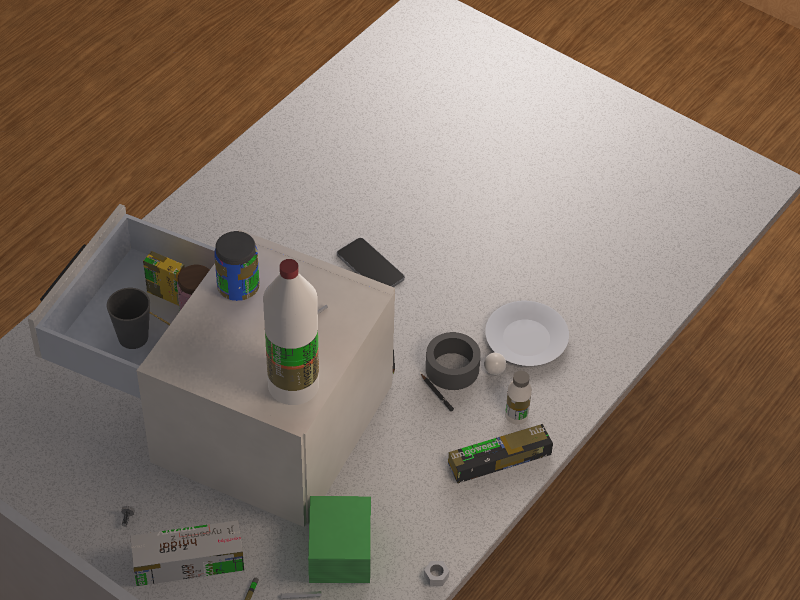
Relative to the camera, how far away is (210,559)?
3091mm

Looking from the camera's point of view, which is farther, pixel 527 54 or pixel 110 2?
pixel 110 2

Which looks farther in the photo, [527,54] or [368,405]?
[527,54]

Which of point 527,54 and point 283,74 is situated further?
point 283,74

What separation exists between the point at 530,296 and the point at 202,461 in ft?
2.547

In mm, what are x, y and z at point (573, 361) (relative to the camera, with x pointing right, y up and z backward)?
(337, -120, -3457)

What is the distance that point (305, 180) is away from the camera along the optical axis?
3.754m

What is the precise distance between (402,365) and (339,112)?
2.334ft

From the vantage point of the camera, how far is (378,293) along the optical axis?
10.482ft

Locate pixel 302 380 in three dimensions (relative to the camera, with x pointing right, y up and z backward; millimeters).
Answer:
(-164, -135, -2984)

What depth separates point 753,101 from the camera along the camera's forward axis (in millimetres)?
4854

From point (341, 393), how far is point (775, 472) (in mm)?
1376

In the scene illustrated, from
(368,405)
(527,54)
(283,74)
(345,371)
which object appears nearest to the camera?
(345,371)

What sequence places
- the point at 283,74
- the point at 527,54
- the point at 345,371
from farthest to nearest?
the point at 283,74
the point at 527,54
the point at 345,371

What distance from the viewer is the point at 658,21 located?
16.591 ft

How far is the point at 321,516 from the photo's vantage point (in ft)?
10.237

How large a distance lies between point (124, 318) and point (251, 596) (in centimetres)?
57.0

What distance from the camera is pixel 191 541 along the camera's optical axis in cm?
310.0

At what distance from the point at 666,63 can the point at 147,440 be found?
2284 mm

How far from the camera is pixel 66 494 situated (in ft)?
10.609

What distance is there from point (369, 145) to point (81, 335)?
0.853 meters

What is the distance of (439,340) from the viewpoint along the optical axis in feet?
11.226

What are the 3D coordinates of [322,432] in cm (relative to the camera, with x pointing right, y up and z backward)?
(-13.4, -23.0, -308.4)
